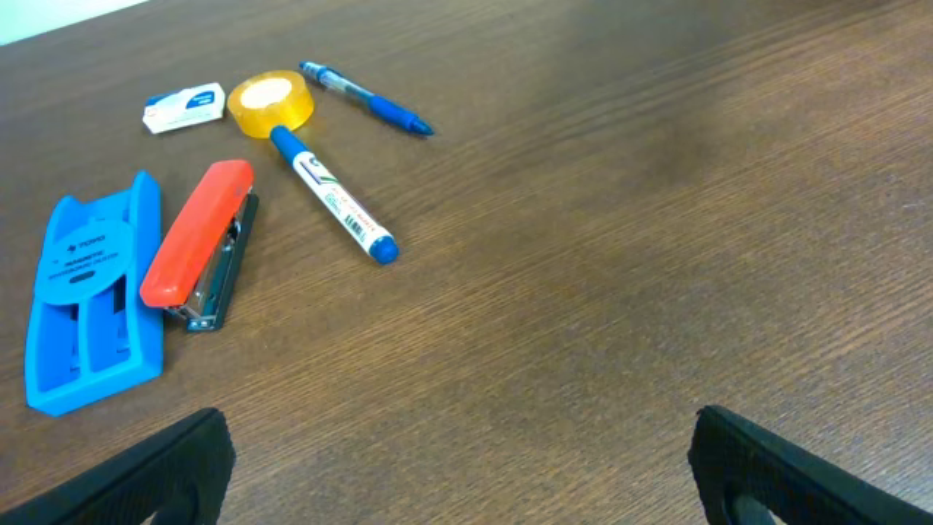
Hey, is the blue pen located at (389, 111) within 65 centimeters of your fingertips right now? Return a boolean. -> True
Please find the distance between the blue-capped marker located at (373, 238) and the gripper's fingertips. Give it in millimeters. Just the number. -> 168
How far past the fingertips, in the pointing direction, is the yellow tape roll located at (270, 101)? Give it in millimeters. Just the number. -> 266
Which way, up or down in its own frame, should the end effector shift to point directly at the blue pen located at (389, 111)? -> up
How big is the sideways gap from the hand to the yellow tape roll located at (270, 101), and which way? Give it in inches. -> 5.3 left
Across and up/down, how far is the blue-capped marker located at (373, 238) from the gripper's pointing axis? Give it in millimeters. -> 49 left, 26 down
